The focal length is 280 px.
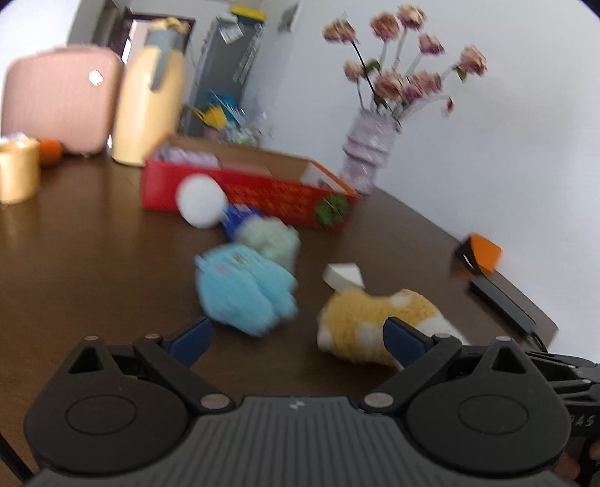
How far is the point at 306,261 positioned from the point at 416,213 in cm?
59.0

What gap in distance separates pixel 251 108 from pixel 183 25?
2.254 metres

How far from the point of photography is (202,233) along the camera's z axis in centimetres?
33.6

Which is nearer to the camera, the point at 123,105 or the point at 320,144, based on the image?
the point at 123,105

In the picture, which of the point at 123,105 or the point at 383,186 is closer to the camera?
the point at 123,105

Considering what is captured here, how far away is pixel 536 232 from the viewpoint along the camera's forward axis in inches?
19.80

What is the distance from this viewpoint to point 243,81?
2702mm

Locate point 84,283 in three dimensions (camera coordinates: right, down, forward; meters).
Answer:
(-0.194, 0.031, 0.198)

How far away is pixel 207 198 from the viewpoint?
0.328m

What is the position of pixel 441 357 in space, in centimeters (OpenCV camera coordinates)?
(4.4, 3.4, 7.5)

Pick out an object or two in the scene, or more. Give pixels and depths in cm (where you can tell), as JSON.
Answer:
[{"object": "light blue plush", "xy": [247, 288], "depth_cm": 21.6}, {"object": "white wedge sponge", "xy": [343, 275], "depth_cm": 30.8}, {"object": "pale green plush", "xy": [270, 239], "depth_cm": 28.6}, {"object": "open red box", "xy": [247, 183], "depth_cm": 37.4}, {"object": "yellow roll", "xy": [17, 174]}, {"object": "yellow jug", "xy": [150, 105], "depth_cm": 43.2}]

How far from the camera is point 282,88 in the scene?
186.9cm

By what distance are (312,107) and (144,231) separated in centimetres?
147.1

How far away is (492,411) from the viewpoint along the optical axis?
44 mm

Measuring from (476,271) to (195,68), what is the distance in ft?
15.518

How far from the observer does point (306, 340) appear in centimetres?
23.2

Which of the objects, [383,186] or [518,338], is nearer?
[518,338]

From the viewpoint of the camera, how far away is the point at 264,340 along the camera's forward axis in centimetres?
22.0
